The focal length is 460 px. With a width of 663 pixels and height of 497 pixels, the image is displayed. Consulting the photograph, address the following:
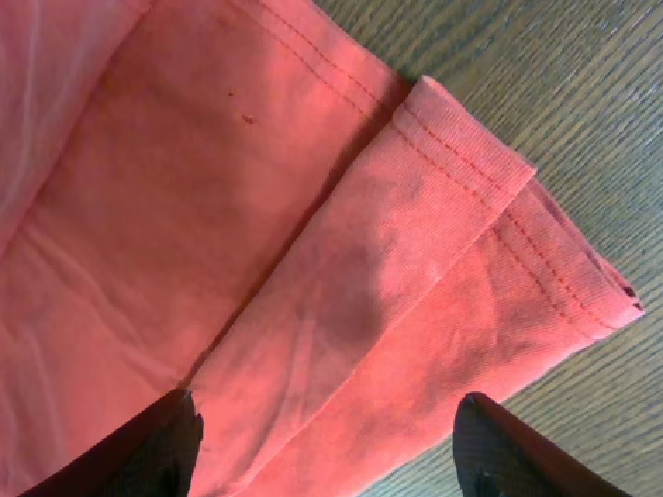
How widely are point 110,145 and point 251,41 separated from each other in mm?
83

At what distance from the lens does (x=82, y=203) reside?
8.43 inches

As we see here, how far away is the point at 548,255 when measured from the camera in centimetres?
13.5

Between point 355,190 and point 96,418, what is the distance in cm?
20.7

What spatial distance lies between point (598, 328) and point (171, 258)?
0.164 metres

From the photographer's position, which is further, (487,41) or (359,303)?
(359,303)

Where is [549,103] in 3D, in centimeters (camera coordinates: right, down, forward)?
(6.3, -4.2, 13.1)

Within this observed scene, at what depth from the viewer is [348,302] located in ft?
0.565

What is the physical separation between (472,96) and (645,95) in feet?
0.147

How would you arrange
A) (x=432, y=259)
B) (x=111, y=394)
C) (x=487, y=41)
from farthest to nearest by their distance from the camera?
(x=111, y=394), (x=432, y=259), (x=487, y=41)

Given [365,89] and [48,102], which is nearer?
[365,89]

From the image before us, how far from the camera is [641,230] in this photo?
0.131m

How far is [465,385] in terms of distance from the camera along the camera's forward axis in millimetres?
163

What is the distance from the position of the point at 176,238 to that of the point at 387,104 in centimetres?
10.7

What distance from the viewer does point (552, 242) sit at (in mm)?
132

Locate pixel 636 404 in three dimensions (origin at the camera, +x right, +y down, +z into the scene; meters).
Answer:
(0.096, 0.049, 0.143)

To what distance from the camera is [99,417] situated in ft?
0.826

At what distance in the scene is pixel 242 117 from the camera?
0.170m

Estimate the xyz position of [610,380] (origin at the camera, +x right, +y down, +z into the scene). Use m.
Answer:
(0.088, 0.042, 0.144)

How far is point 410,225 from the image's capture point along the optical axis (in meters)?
0.151

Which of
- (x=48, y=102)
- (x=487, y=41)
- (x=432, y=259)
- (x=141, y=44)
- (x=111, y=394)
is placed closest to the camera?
(x=487, y=41)

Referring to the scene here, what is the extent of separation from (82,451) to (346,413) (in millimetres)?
182
